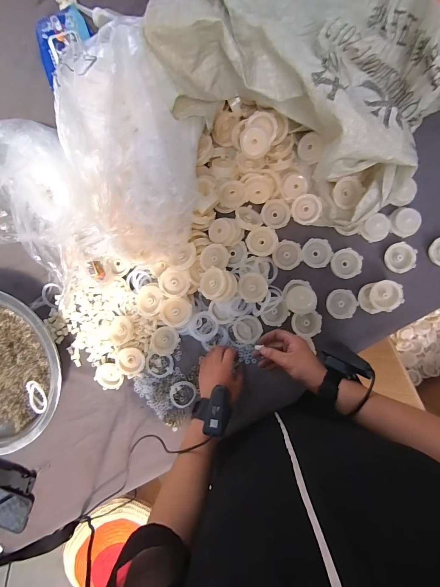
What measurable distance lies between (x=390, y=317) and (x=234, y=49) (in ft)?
1.655

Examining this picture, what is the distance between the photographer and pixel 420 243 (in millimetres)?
528

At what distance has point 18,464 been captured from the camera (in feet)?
1.908

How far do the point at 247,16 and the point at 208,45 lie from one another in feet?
0.267

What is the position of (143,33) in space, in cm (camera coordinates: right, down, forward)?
(-10.9, -37.1, 39.5)

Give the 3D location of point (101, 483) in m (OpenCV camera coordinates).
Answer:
(-0.242, 0.388, 0.566)

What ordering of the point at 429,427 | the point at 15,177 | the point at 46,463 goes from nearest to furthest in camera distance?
the point at 429,427
the point at 15,177
the point at 46,463

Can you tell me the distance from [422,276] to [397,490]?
37.4 cm

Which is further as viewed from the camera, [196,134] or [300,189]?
[300,189]

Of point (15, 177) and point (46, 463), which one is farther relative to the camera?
point (46, 463)

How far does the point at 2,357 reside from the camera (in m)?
0.521

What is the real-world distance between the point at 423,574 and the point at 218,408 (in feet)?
0.878

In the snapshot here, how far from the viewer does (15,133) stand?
0.459 m

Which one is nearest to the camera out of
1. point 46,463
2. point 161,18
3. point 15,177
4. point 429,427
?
point 429,427

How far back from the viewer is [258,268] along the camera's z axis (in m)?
0.526

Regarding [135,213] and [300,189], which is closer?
[135,213]

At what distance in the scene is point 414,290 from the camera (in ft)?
1.698

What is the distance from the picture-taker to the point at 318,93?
342 millimetres

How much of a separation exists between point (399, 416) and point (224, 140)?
531 millimetres

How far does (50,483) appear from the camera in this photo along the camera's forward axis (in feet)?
1.897

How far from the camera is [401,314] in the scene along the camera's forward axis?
523 millimetres

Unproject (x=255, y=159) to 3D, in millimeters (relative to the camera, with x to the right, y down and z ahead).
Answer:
(65, -248, 515)

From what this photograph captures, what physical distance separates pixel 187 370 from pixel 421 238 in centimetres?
51.8
